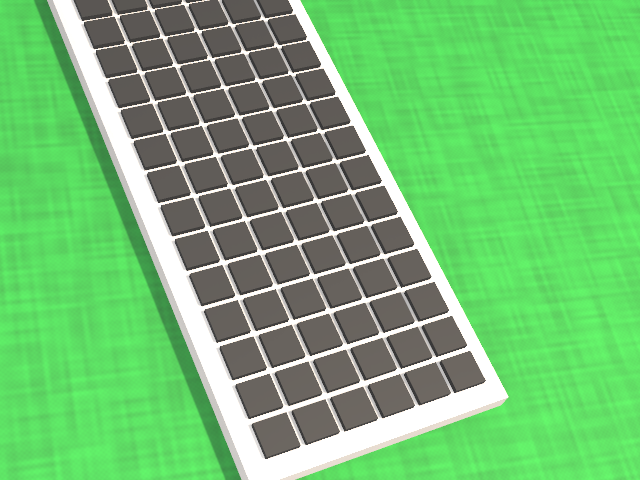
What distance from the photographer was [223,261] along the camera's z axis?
20.47 inches

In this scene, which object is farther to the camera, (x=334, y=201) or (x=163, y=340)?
(x=334, y=201)

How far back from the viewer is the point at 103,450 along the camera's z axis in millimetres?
476

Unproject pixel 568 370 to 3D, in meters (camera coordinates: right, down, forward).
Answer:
(0.122, 0.064, 0.549)

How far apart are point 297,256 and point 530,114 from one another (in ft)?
0.60

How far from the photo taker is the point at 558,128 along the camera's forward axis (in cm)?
63.0

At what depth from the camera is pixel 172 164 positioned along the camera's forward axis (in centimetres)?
54.1

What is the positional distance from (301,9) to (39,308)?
0.732ft

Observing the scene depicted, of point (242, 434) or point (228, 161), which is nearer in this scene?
point (242, 434)

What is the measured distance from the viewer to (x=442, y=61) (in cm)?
63.5

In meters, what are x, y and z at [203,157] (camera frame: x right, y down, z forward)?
(-0.057, -0.040, 0.547)

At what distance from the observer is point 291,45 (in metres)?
0.59

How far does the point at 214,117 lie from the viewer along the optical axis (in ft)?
1.83

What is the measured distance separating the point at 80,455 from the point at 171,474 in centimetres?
3.9

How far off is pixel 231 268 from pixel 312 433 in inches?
3.38

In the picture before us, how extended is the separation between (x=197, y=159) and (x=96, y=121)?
0.06 m

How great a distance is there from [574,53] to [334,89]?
16.6 cm

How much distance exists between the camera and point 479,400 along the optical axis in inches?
20.21

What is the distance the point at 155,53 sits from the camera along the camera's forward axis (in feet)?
1.87

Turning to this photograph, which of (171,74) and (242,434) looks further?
(171,74)

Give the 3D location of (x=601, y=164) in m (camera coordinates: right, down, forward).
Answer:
(0.156, -0.042, 0.623)
